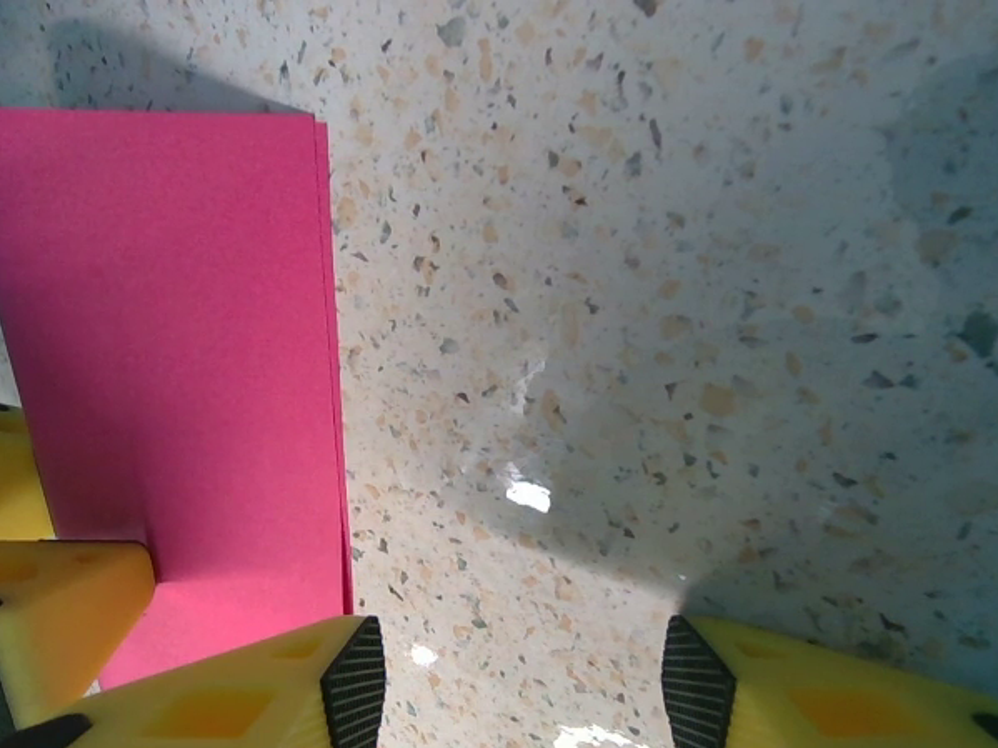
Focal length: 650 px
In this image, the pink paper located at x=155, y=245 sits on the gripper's left.
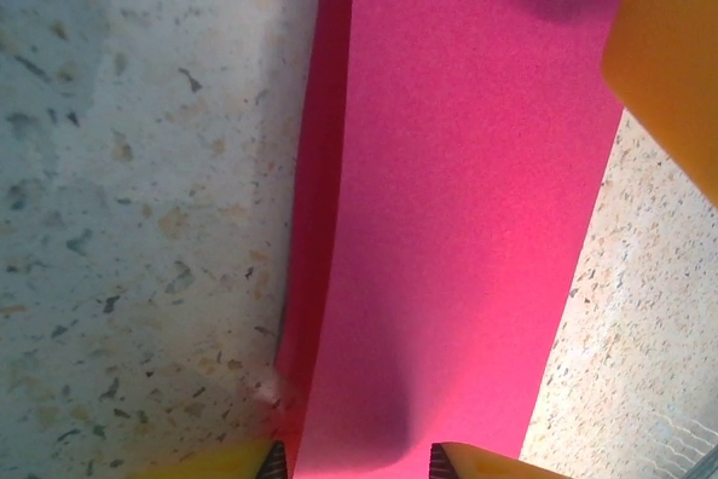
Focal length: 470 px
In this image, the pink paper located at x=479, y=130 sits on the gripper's right.
